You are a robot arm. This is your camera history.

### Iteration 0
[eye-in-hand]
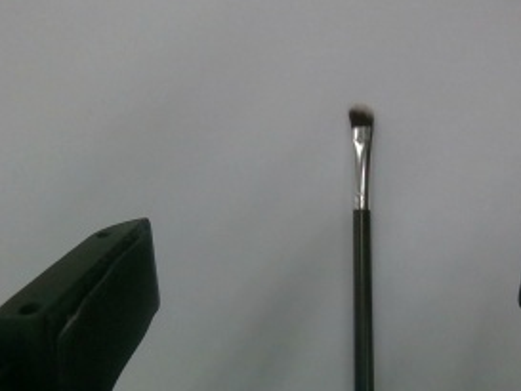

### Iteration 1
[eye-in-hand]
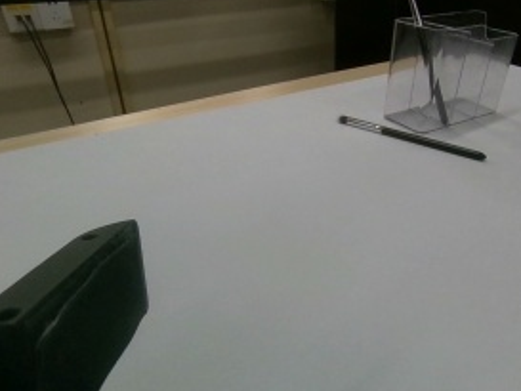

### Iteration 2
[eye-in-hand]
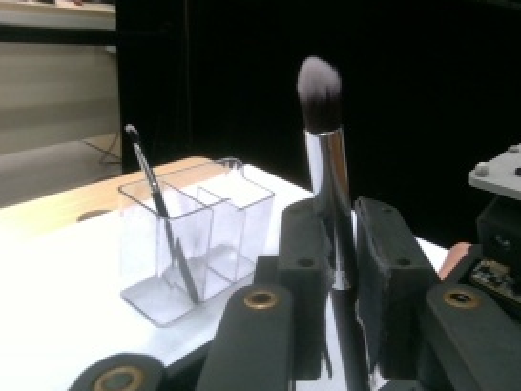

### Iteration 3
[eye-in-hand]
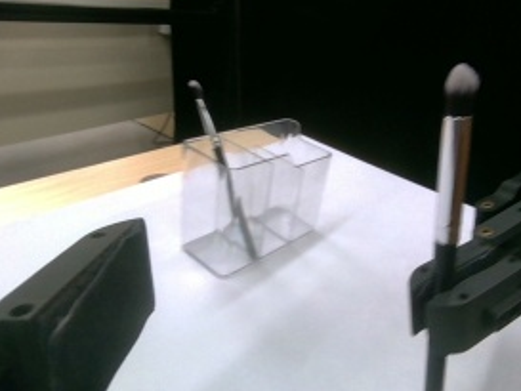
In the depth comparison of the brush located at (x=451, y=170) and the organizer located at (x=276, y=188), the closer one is the brush.
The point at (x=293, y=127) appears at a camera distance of 41 cm.
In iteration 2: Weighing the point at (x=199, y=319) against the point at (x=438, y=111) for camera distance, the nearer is the point at (x=199, y=319).
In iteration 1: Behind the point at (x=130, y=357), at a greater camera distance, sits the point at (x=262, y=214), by 10 cm.
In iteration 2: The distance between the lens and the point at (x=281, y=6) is 114 cm.
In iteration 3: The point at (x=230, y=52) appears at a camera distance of 142 cm.
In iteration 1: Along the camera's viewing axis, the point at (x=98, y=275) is 7 cm out.
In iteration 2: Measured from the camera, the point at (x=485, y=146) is 88 cm away.
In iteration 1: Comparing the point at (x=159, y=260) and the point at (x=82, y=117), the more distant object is the point at (x=82, y=117).
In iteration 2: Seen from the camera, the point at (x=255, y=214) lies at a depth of 37 cm.
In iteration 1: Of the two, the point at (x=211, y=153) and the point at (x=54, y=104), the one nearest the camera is the point at (x=211, y=153).
